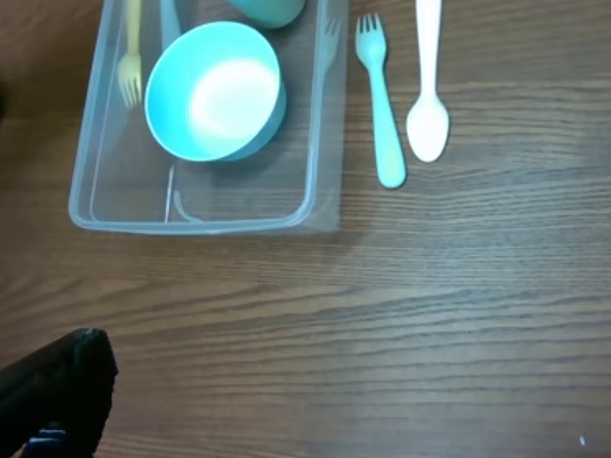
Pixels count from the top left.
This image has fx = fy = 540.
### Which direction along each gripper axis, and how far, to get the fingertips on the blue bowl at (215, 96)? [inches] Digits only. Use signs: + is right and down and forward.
-5.0, 2.7, 14.9

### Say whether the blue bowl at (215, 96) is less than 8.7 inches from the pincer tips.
No.

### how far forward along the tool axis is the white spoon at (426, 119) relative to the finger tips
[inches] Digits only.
13.0

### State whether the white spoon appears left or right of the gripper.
right

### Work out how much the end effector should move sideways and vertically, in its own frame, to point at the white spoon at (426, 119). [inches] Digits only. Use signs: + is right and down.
2.0, 2.8

